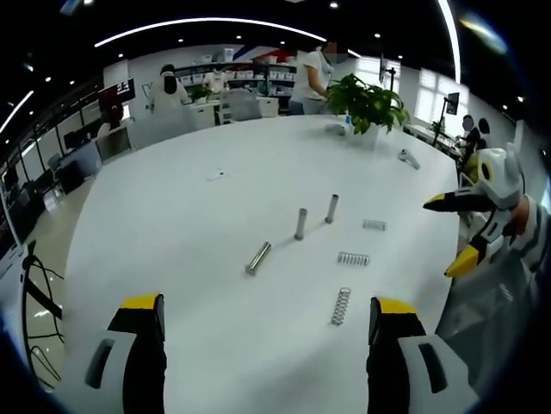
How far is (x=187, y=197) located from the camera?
39.5 cm

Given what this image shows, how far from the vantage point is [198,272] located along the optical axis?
0.249 meters

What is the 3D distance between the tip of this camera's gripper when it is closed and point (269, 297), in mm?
120

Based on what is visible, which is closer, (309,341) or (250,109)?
(309,341)

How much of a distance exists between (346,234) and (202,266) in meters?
0.253

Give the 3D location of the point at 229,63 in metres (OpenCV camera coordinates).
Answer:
(-1.269, -4.651, 4.080)

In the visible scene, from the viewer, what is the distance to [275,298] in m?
0.222

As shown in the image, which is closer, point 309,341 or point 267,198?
point 309,341

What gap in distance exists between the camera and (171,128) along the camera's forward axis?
93.1 cm

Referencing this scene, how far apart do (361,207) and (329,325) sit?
274 mm

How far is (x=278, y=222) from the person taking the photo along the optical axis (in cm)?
33.4

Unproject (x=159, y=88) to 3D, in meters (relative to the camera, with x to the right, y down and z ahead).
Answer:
(-1.387, -1.571, 1.547)

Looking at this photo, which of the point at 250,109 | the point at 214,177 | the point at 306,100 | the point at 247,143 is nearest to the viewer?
the point at 214,177

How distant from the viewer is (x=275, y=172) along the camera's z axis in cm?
48.6

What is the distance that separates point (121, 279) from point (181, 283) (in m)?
0.125

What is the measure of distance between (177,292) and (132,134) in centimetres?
104.8

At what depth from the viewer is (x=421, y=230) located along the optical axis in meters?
0.313

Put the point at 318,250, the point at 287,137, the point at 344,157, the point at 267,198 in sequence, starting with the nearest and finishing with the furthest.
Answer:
the point at 318,250 → the point at 267,198 → the point at 344,157 → the point at 287,137

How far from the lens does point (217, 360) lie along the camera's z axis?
154 mm

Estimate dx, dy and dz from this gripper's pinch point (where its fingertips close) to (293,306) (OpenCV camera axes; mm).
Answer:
(26, 61, 97)

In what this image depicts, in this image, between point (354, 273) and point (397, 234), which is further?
point (397, 234)

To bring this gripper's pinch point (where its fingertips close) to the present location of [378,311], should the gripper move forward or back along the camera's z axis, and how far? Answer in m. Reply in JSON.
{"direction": "back", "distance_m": 0.042}

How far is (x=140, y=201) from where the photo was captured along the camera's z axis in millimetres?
389

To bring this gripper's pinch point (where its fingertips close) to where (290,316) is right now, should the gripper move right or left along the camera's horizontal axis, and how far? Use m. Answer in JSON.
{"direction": "right", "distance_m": 0.022}

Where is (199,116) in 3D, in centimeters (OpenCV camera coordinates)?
(-111.9, -153.9, 240.2)

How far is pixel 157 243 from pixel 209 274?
0.424 ft

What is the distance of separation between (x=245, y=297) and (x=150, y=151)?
83.9cm
